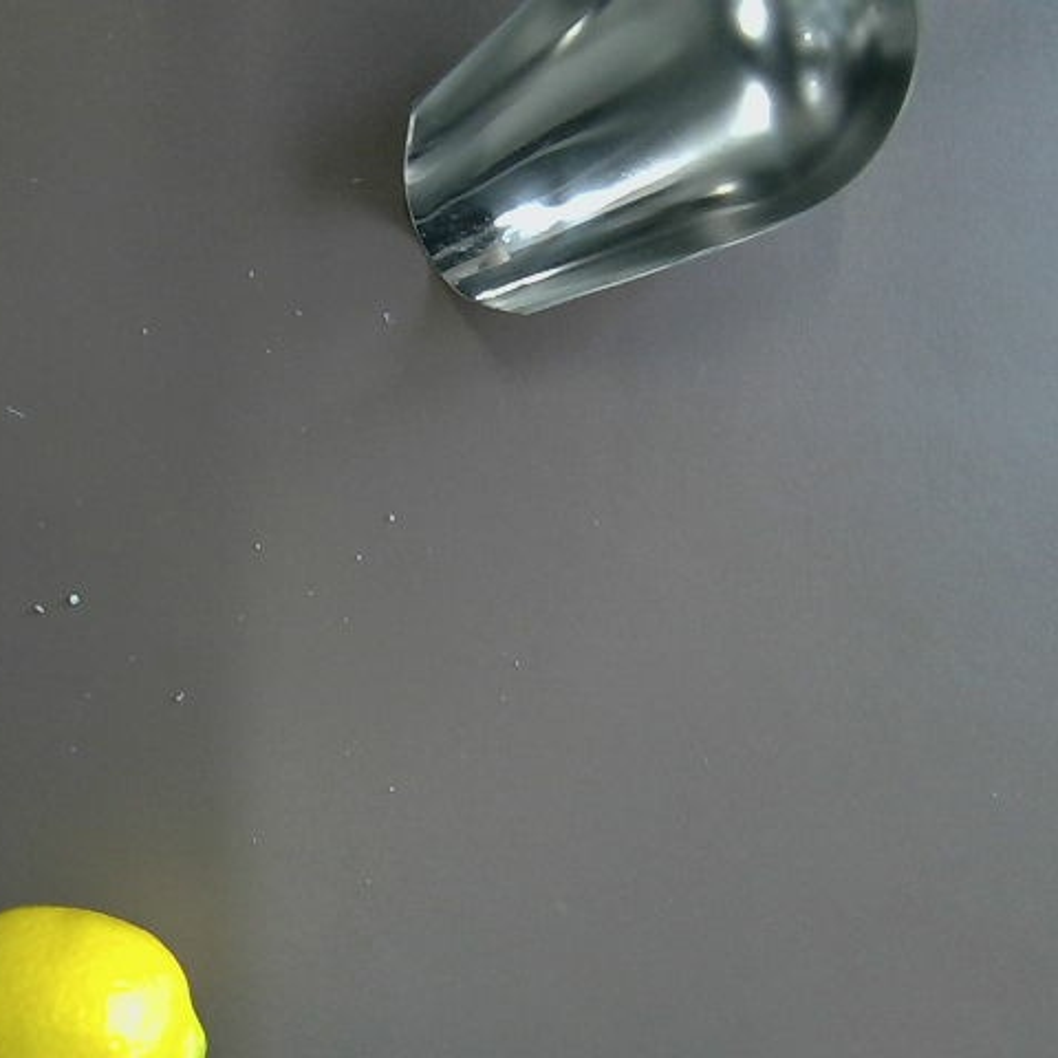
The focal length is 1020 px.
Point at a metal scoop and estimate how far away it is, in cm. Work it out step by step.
Position in the image: (655, 133)
Edge pixels: (404, 157), (871, 157)
Span in pixels = 871 - 404 = 467 px
Physical span ≈ 13.5 cm
Depth = focal length * physical span / span in pixels = 1020 * 13.5 / 467 = 29.5 cm
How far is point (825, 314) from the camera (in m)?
0.33
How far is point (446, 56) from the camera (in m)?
0.32
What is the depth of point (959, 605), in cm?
33.7
